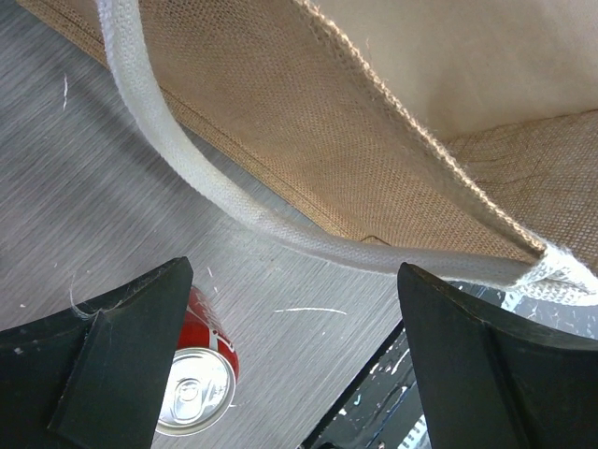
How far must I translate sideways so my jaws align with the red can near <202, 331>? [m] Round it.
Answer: For the fingers to line up with the red can near <202, 331>, the hand should shift 0.06 metres left.
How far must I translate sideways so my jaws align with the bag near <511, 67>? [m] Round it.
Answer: For the fingers to line up with the bag near <511, 67>, the hand should shift 0.14 metres right.
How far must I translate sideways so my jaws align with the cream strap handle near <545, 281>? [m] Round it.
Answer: For the fingers to line up with the cream strap handle near <545, 281>, the hand should shift 0.08 metres right.
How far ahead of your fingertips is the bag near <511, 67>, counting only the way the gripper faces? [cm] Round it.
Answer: The fingertips would draw even with the bag near <511, 67> after a forward move of 14 centimetres.
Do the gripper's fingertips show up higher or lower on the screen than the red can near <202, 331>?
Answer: The gripper's fingertips are higher in the picture.
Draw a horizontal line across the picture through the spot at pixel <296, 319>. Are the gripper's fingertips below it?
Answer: No.
